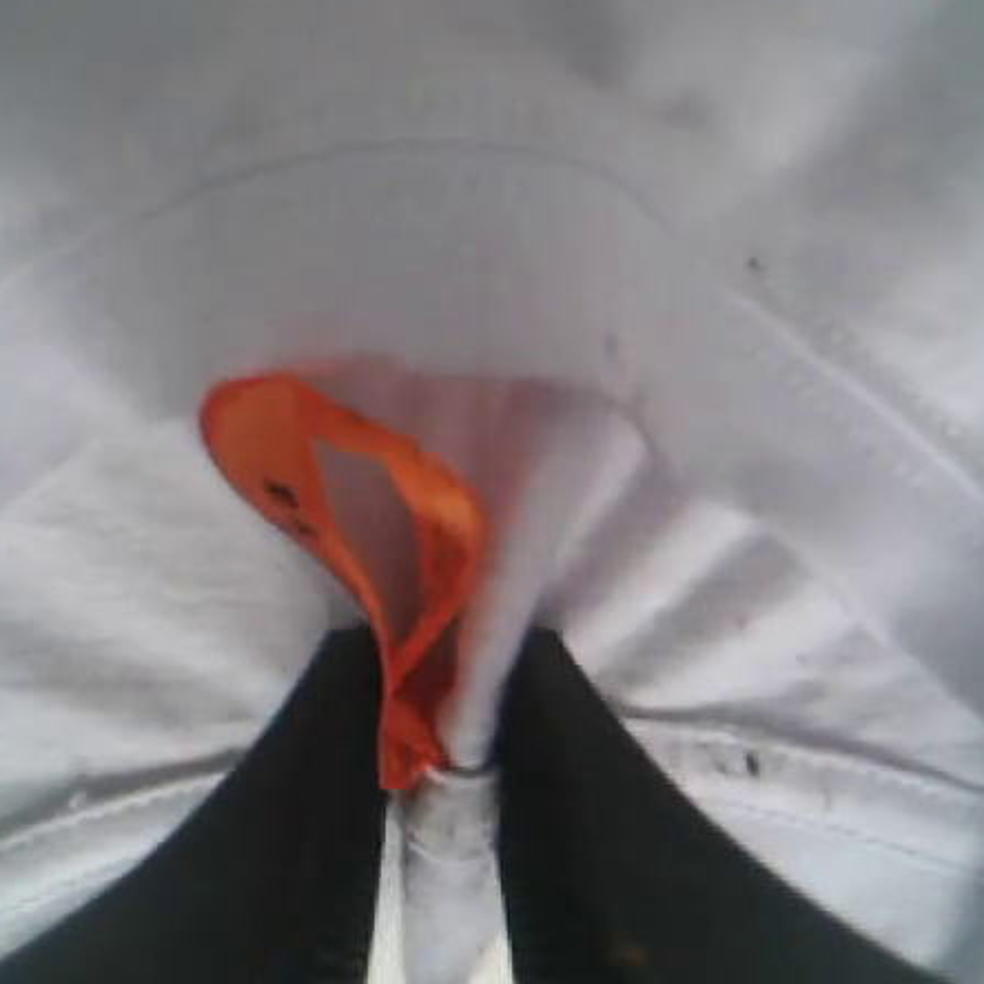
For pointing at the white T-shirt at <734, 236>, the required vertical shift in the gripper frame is up.
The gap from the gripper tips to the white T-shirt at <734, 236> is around 0.059 m.
